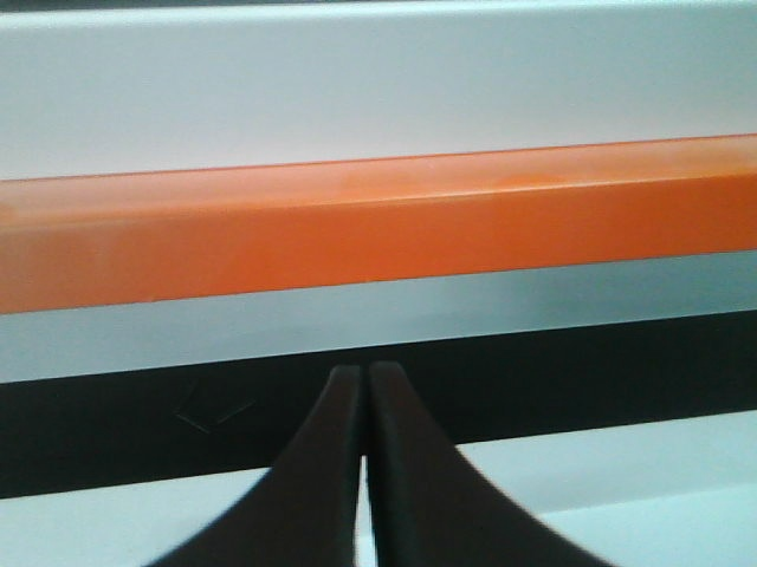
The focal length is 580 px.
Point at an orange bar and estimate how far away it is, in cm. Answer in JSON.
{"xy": [140, 236], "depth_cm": 13.5}
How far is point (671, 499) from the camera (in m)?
0.201
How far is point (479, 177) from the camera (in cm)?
14.7
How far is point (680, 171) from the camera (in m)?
0.150
